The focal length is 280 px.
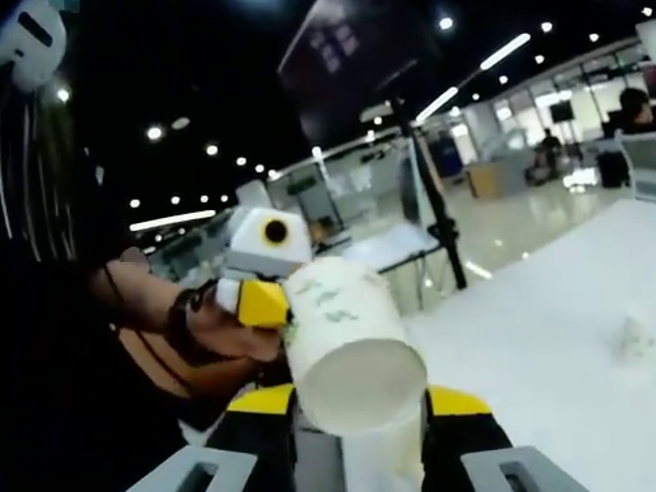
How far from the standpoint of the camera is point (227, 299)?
0.196 metres

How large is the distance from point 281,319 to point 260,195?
6091 millimetres

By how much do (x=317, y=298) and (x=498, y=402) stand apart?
34.2cm

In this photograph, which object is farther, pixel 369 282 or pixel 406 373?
pixel 369 282

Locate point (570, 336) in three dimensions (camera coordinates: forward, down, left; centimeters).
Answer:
(30.7, 14.1, -39.5)

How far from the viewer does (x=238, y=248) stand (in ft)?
0.813

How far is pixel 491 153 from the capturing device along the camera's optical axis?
4.561 metres

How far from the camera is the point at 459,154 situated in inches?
192.68

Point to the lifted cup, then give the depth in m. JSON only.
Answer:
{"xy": [351, 336], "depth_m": 0.103}

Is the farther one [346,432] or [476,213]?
[476,213]

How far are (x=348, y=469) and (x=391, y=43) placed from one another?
0.754m

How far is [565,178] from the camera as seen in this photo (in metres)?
3.683

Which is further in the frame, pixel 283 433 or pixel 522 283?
pixel 522 283

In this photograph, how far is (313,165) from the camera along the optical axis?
585.6cm

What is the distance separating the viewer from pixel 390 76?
51.1 centimetres

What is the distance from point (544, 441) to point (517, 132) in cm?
586.1

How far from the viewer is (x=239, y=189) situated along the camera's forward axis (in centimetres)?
591.6

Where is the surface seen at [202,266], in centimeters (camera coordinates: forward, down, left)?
(576.7, 42.0, 281.4)
